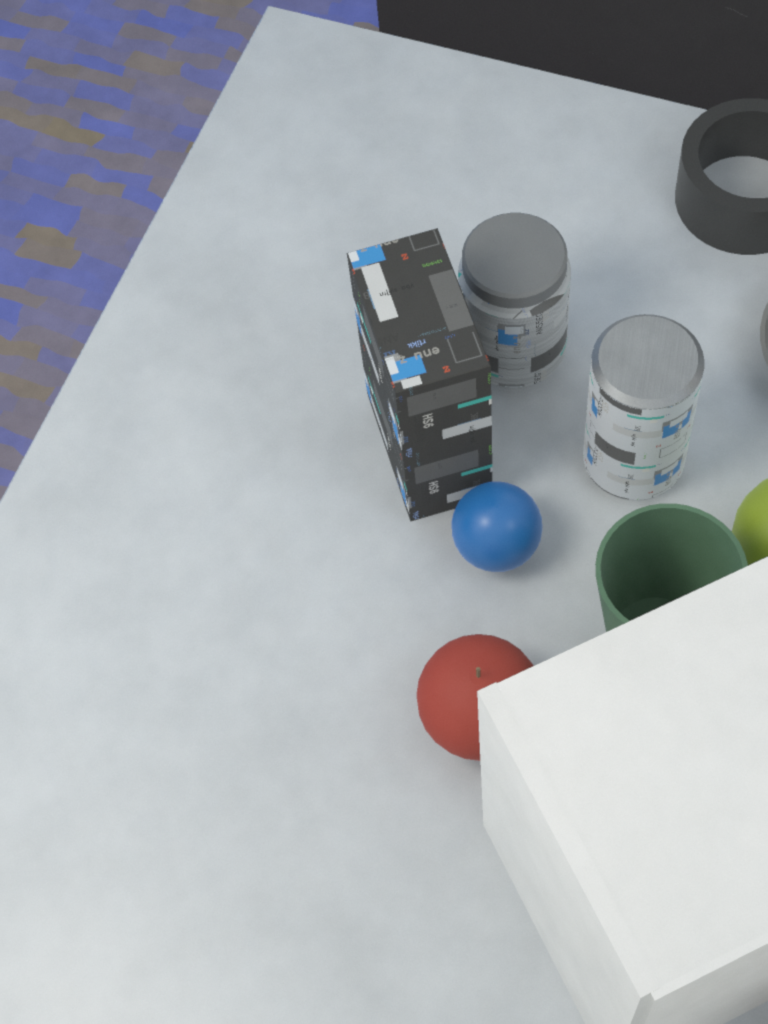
How far off is the jar at pixel <518, 295> from whoever took this picture, in centimeters?
98.4 cm.
Calculate the distance from the can at pixel <641, 405> to the jar at pixel <518, 295>. Answer in centimeters.
11.3 cm.
The ball at pixel <496, 526> is how far from point <436, 232>, in centimeters?
18.0 cm.
how far is it point <509, 308> to the box at pixel <423, 370>
Answer in centimeters.
11.9 cm.
Camera distance of point <55, 632>, in centimeters?
101.8 cm.
I need the actual distance from point <424, 672> to point <190, 645>, not the on-screen one. Answer in centimeters.
16.3 cm.
